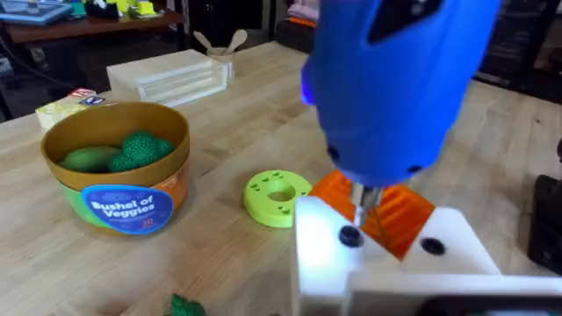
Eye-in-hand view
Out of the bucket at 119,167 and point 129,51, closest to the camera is the bucket at 119,167.
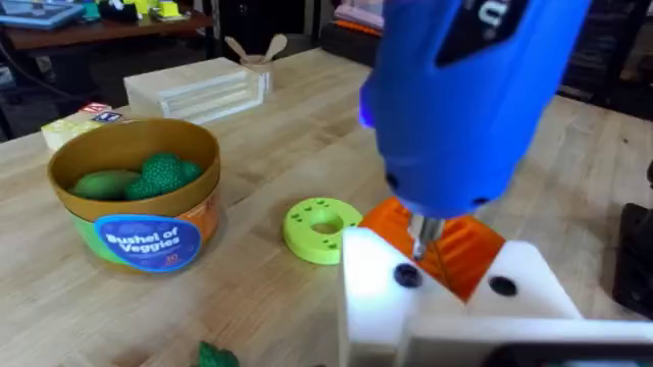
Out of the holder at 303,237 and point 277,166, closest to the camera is the holder at 303,237.
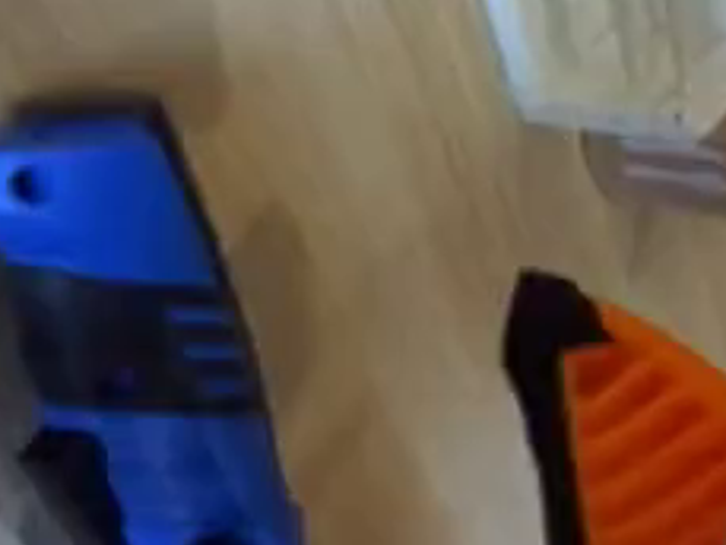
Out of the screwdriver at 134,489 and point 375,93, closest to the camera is the screwdriver at 134,489.
